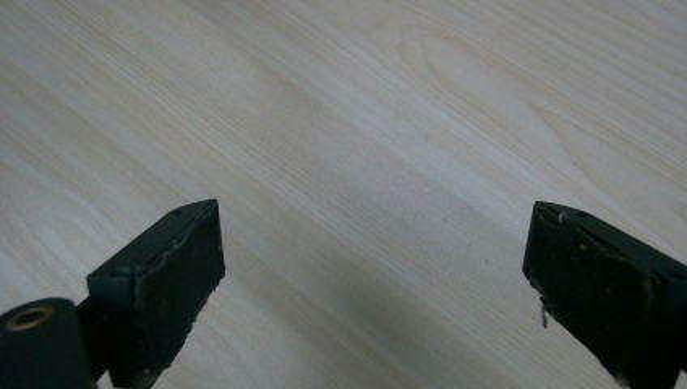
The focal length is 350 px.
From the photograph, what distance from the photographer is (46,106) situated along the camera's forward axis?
0.178 metres

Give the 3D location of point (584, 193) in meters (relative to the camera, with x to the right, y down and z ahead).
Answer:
(0.121, 0.000, 0.175)

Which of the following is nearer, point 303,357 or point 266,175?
point 303,357

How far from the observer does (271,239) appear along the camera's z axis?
16.3cm

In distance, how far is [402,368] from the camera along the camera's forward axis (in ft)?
0.487

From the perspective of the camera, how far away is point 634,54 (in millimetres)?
202

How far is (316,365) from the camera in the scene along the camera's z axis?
0.148m

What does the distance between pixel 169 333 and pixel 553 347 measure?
6.18 inches

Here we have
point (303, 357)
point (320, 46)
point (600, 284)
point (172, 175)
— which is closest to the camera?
point (600, 284)

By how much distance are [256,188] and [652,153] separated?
0.205 meters

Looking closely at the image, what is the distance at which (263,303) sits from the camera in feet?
0.506

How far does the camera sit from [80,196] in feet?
0.541

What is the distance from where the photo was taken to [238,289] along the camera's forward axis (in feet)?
0.510

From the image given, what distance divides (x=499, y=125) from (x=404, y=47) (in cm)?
6.8

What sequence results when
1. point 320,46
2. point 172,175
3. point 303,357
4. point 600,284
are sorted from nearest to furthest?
1. point 600,284
2. point 303,357
3. point 172,175
4. point 320,46

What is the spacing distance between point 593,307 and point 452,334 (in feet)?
0.295

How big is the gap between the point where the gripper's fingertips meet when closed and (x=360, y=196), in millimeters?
58

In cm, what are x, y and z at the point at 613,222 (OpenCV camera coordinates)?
(13.3, 1.4, 17.1)

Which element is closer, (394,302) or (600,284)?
(600,284)

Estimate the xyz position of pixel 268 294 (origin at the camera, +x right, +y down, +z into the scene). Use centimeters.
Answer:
(-3.3, 4.4, 15.5)

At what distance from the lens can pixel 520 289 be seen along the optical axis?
0.526 feet

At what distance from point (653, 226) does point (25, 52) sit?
13.18 inches

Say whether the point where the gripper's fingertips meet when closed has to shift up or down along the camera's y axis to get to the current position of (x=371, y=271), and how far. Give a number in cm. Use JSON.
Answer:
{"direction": "down", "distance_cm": 2.9}

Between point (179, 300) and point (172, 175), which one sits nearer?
point (179, 300)

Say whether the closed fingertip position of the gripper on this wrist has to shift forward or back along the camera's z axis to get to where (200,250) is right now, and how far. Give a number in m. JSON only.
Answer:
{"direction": "back", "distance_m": 0.031}

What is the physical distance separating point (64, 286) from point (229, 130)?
100mm

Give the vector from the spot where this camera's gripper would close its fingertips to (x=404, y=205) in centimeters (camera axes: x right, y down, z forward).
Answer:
(2.1, -0.1, 5.8)
